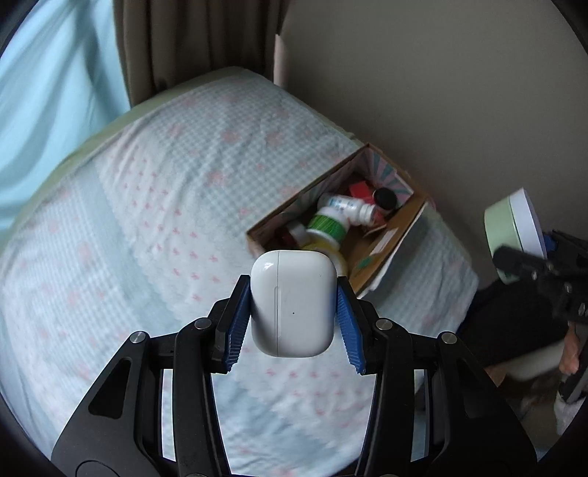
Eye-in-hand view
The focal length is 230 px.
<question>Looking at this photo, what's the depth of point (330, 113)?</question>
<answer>Roughly 0.769 m.</answer>
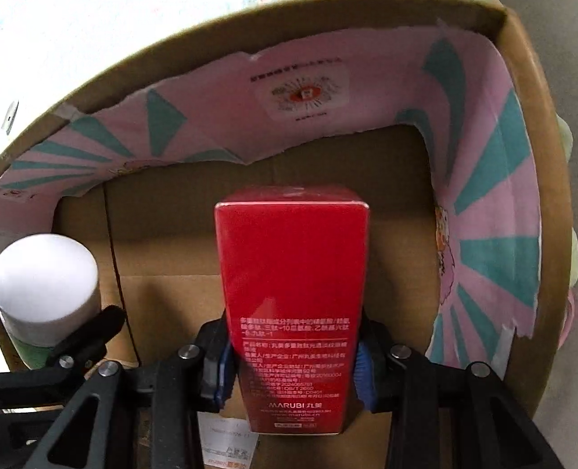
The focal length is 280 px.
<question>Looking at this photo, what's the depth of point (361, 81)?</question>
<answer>Roughly 0.077 m.</answer>
